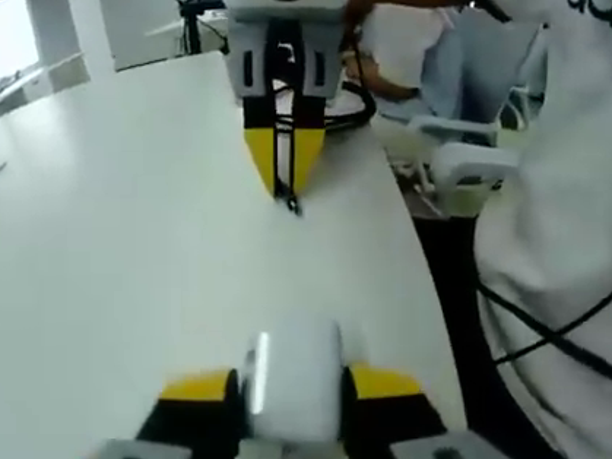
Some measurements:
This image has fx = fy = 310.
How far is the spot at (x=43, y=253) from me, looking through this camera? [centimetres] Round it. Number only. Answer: 18
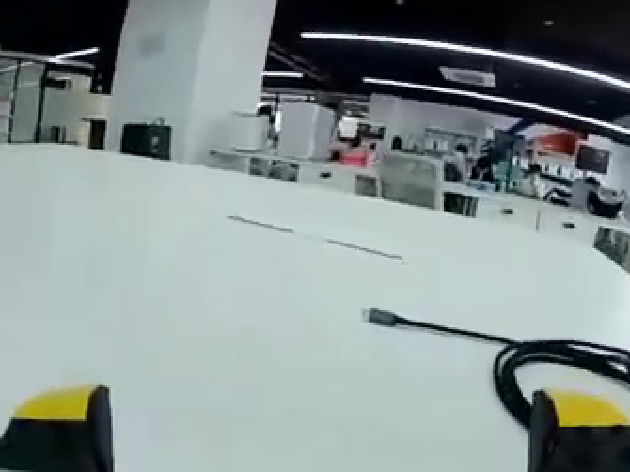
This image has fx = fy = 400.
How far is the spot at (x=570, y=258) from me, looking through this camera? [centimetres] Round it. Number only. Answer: 70
